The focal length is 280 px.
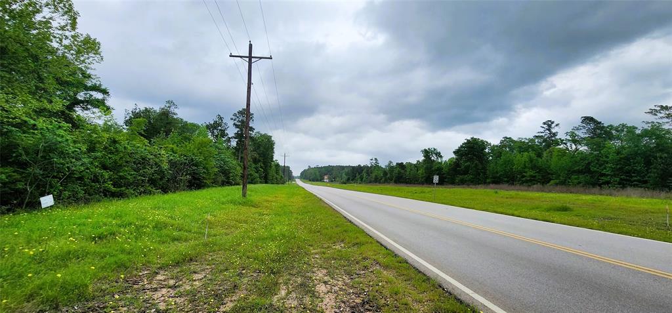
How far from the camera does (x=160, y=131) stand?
170 ft

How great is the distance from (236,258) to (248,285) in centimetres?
160

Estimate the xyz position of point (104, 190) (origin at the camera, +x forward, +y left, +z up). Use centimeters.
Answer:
(1366, 1144, -169)

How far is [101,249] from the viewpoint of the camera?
537cm

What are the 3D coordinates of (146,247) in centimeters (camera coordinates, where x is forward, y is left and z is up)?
(599, 412, -198)

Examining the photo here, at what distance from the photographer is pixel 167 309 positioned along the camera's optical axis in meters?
3.61

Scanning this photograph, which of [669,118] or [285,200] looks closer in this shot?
[285,200]

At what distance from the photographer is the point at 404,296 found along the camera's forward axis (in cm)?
420

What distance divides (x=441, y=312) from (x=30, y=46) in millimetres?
17466

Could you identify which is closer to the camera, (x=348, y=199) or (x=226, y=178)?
(x=348, y=199)

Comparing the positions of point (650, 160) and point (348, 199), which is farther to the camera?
point (650, 160)

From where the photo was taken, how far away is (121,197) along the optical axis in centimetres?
1489

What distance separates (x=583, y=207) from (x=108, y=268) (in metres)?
24.3

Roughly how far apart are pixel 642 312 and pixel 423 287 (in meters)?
2.77

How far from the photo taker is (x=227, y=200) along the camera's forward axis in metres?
15.7

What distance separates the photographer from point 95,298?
3.73 meters

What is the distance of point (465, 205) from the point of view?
19422 millimetres

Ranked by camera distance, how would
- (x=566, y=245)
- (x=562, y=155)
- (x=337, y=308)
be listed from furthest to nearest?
1. (x=562, y=155)
2. (x=566, y=245)
3. (x=337, y=308)

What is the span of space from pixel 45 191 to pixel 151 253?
7.78 metres

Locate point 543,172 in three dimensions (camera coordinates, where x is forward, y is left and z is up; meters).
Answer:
(57.84, -43.48, -3.43)

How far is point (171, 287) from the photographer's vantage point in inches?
169

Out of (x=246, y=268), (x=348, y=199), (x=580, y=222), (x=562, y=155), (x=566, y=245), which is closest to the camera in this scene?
(x=246, y=268)

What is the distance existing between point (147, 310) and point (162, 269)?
1.75 meters
